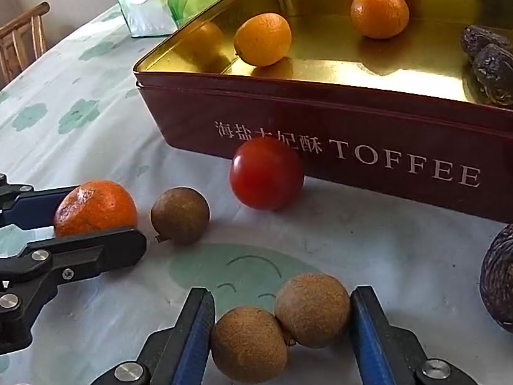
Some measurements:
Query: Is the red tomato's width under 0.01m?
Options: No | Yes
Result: No
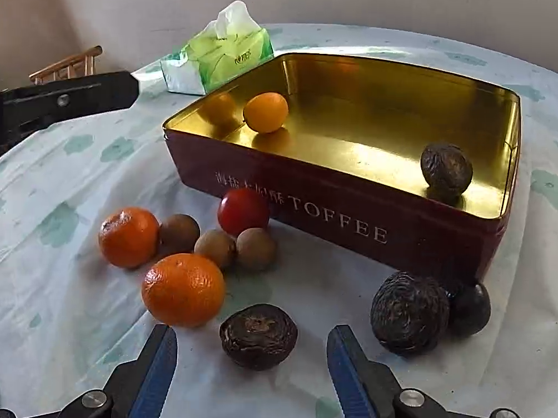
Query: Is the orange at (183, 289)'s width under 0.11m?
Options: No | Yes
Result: Yes
